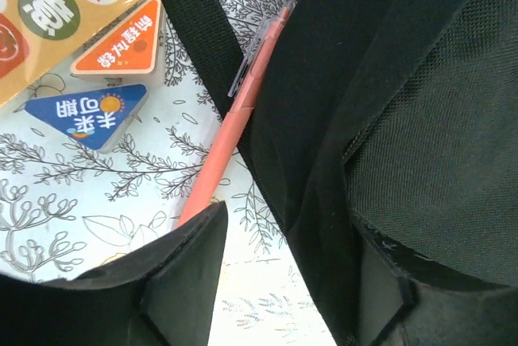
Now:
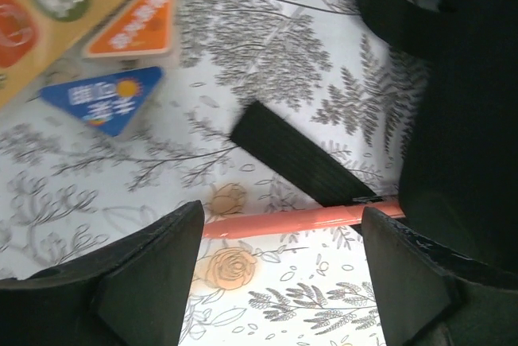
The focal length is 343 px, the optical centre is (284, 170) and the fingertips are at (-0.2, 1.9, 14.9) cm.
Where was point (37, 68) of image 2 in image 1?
[24, 81]
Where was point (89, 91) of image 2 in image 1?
[74, 105]
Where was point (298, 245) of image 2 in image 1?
[270, 256]
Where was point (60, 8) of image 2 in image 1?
[49, 27]
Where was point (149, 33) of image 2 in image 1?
[134, 53]
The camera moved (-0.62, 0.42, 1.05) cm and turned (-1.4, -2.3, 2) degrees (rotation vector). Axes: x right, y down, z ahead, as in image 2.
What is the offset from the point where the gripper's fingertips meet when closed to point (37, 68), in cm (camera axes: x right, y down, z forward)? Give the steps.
Same point in image 1: (24, 81)
Lens distortion: small, but there's too little parallax to triangulate reliably
Depth by eye ~ 13.8 cm
Right of the camera ~ -10.1 cm
Down from the camera ~ -4.2 cm
From the fingertips = (right, down, depth) - fingertips = (-10.1, -4.2, 13.8) - (-0.2, 1.9, 14.9) = (-9.9, -6.1, -1.1) cm
If I closed now, would that point be between the fingertips? no
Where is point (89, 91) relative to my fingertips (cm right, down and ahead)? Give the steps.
Same point in image 1: (74, 105)
Lens distortion: small
With the camera's turn undone = (74, 105) rotated by (1.4, 2.3, -2) degrees = (89, 105)
Disparity in y = 105 - 91 = 14 px
Pixels from centre = 105 - 170 = -65 px
Depth = (focal length * move down - pixels from centre * move ahead) / disparity = (343 * 0.42 - (-65) * 1.05) / 14 = (144.06 - (-68.25)) / 14 = 212.31 / 14 = 15.2 cm
Right of the camera = (x - centre x) * depth / focal length = (89 - 284) * 15.2 / 343 = -8.6 cm
Down from the camera = (y - centre y) * depth / focal length = (91 - 170) * 15.2 / 343 = -3.5 cm
From the fingertips = (right, down, depth) - fingertips = (-8.6, -3.5, 15.2) - (-0.2, 1.9, 14.9) = (-8.4, -5.4, 0.3) cm
If I closed now, would that point be between the fingertips? no
